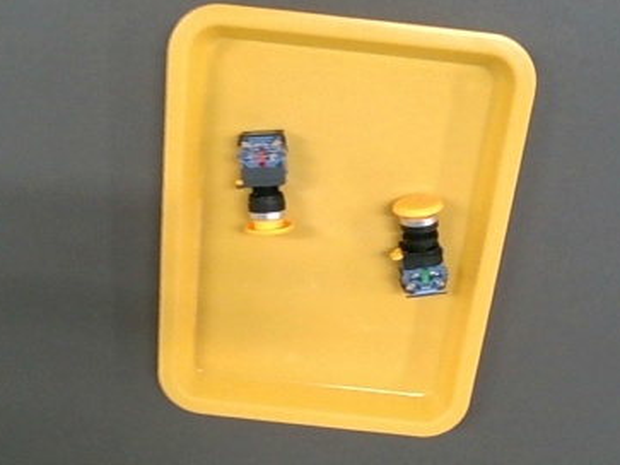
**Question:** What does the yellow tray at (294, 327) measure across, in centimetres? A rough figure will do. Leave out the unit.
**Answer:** 26

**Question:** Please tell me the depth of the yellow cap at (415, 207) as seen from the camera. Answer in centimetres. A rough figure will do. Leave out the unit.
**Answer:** 50

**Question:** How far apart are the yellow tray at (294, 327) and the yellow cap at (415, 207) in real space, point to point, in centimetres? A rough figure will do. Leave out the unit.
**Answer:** 15

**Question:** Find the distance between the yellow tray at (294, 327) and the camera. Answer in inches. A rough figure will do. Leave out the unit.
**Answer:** 23

